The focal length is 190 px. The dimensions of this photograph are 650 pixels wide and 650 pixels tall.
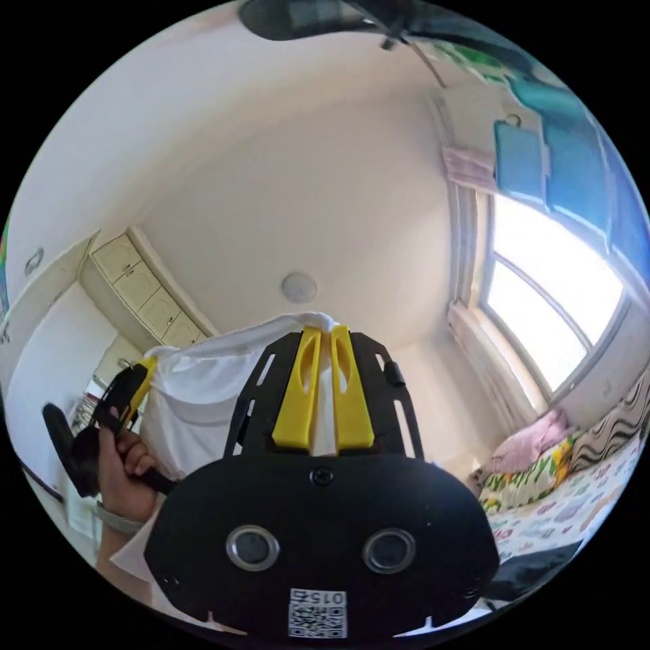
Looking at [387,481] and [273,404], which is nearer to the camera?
[387,481]

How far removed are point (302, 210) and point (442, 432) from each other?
3.67 m

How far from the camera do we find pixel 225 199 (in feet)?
5.69

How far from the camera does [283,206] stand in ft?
6.31

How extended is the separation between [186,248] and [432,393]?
4351mm

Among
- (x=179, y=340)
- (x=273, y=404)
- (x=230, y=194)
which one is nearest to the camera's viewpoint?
(x=273, y=404)

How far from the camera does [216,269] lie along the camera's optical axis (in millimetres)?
2248

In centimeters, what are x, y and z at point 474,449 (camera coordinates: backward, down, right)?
(-195.8, 181.0, 224.5)

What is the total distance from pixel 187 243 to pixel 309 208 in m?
1.65

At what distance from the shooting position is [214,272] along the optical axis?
7.435 feet

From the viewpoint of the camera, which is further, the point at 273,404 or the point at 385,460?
the point at 273,404

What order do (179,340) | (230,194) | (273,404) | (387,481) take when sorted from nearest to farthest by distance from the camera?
(387,481) → (273,404) → (230,194) → (179,340)

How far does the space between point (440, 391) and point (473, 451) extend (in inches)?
46.68

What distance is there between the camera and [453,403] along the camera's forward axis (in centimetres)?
257.5

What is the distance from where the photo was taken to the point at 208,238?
6.501 feet

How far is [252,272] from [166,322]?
4.740 feet

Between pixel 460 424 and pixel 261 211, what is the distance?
4.09 meters

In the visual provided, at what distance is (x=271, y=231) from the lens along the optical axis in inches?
82.18

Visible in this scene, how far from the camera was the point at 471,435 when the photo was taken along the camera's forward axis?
213.2 centimetres

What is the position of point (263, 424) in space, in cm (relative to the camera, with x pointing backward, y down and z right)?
(-6.3, 3.5, -2.3)

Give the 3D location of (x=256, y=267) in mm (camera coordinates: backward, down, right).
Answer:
(-2334, -819, -914)

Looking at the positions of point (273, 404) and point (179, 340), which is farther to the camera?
point (179, 340)

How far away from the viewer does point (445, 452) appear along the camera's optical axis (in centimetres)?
213.7
